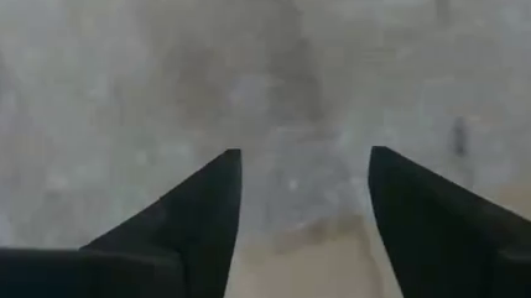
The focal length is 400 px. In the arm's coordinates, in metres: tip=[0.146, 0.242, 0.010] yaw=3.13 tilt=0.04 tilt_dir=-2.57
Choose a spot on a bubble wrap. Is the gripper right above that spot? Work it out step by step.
Bubble wrap: at (116, 30)
Where the gripper would land: (296, 132)
Offset right in the picture ≈ -0.053 m
Offset up in the picture ≈ 0.033 m
Picture right, in the arm's axes = (cos(yaw), sin(yaw)) = (cos(3.13), sin(3.13)) = (-1.000, 0.012)
Picture up, in the arm's axes = (-sin(yaw), cos(yaw)) = (-0.012, -1.000)
Move = offset right × picture right + offset up × picture up = -0.053 × (-1.000, 0.012) + 0.033 × (-0.012, -1.000) = (0.053, -0.034) m
Goal = tip + move = (0.146, 0.242) + (0.053, -0.034) = (0.199, 0.208) m
Distance to move = √(0.053² + (-0.034)²) = 0.063 m
Lined up (within 0.02 m)? 0.063 ≥ 0.02, so no
